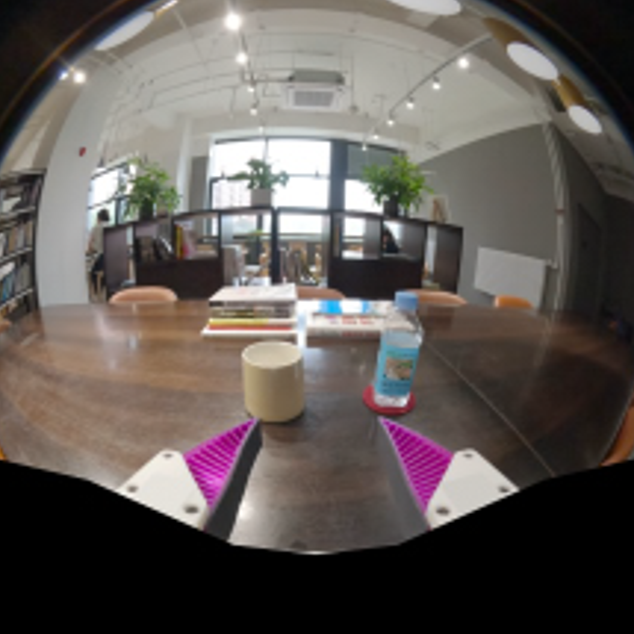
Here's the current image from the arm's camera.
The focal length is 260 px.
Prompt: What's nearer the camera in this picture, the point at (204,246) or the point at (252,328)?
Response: The point at (252,328).

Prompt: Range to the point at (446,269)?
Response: Approx. 2.02 m.

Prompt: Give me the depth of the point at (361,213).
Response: Approx. 1.69 m.

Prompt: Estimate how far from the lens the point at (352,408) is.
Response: Approx. 0.37 m.

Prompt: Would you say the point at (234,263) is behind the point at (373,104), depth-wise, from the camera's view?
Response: No.

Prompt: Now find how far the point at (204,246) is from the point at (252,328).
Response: Approx. 5.48 m.

